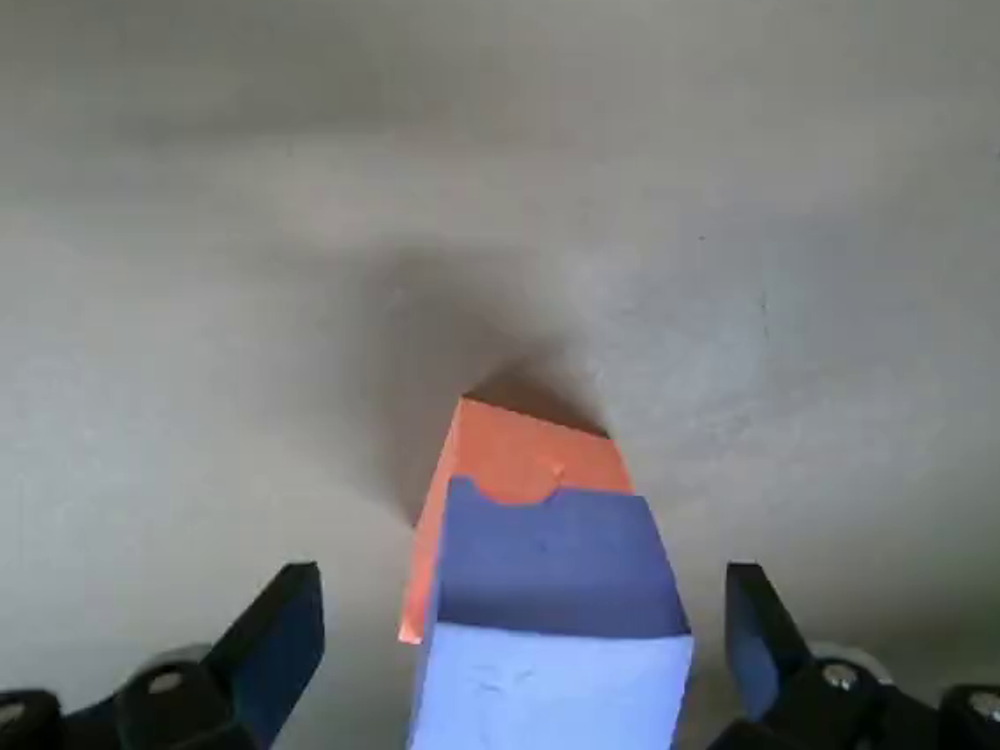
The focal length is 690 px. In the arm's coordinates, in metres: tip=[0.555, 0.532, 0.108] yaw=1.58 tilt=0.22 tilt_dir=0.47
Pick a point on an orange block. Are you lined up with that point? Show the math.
Orange block: at (519, 457)
Spot straight below the gripper: (529, 568)
Error right in the image ≈ 0.000 m
Error up in the image ≈ -0.003 m
Image right, in the arm's axes = (cos(yaw), sin(yaw)) = (cos(1.58), sin(1.58)) = (-0.009, 1.000)
Image up, in the arm's axes = (-sin(yaw), cos(yaw)) = (-1.000, -0.009)
Move = error right · image right + error up · image up = 0.000 · (-0.009, 1.000) + (-0.003) · (-1.000, -0.009) = (0.003, 0.000) m
Goal = tip + move = (0.555, 0.532) + (0.003, 0.000) = (0.558, 0.532) m
Distance to move = √(0.003² + 0.000²) = 0.003 m
Lined up (within 0.02 m)? 0.003 < 0.02, so yes
